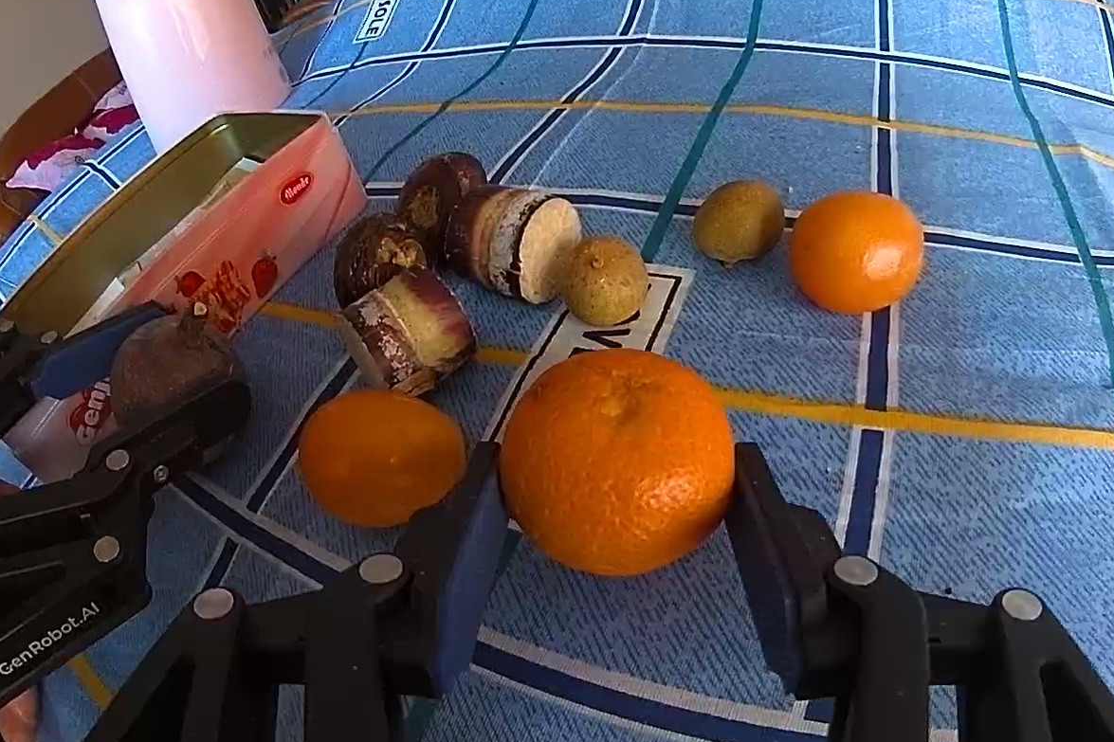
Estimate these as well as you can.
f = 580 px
With x increasing toward the image's left edge, which of the large orange at (618, 461) or the kettle has the larger x?
(A) the large orange
(B) the kettle
B
Would a depth camera at this viewpoint give the large orange at (618, 461) a lesser depth reading than the kettle?
(A) no
(B) yes
B
If a tool sweeps the kettle rightward in the camera image, does the kettle get closer to the large orange at (618, 461)?
(A) yes
(B) no
A
